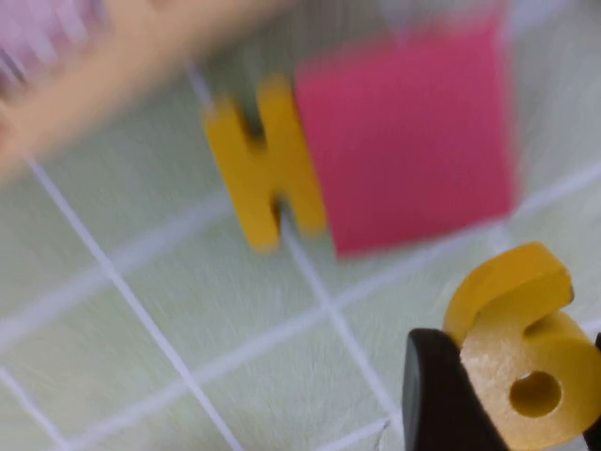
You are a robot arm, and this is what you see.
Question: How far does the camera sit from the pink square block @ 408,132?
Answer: around 4.7 in

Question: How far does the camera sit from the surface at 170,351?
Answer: around 7.1 in

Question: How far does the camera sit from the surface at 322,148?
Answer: around 4.8 in

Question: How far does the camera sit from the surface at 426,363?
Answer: around 3.8 in

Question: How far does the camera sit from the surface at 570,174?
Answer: around 6.3 in

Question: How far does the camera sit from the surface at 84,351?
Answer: around 7.2 in

